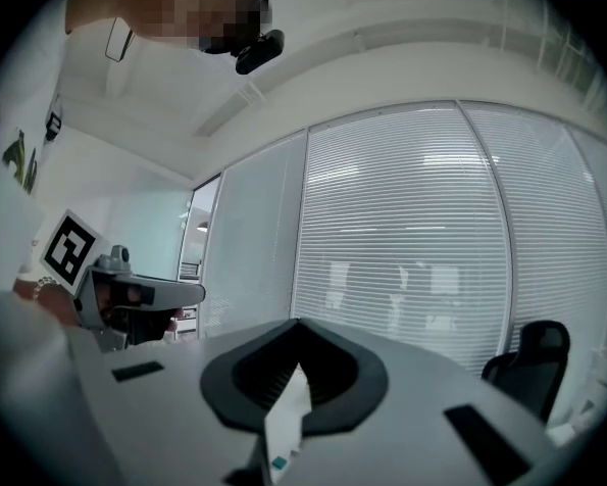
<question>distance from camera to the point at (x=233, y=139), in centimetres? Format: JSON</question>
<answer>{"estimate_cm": 166.0}</answer>
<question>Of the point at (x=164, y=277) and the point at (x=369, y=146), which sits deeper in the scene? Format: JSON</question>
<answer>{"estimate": "point at (x=164, y=277)"}</answer>
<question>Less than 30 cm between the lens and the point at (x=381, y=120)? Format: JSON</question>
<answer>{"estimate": false}</answer>
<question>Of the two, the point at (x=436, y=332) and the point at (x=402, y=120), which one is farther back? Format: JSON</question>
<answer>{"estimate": "point at (x=402, y=120)"}</answer>
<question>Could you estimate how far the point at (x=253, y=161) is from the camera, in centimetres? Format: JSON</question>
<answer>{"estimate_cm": 132.0}</answer>
